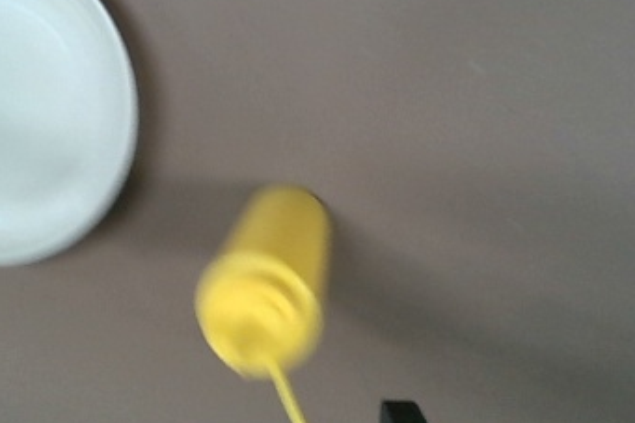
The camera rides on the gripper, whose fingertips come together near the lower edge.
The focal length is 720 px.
Which side of the fingers is the yellow squeeze bottle on, and how far over, in metres?

Right: 0.027 m.

Depth to the yellow squeeze bottle, please. [metres]

0.278 m.

